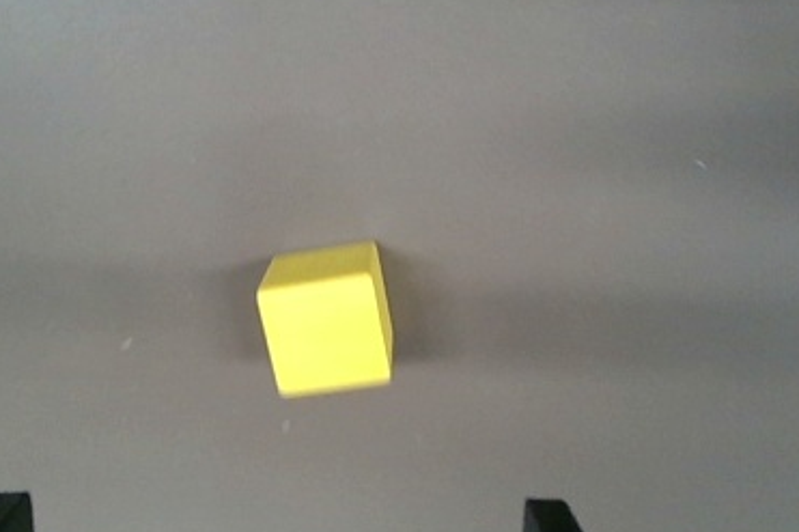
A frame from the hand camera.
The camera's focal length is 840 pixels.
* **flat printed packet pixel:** Not in the image
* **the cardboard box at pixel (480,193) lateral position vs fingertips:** No cardboard box in view
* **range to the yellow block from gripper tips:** 7.6 inches
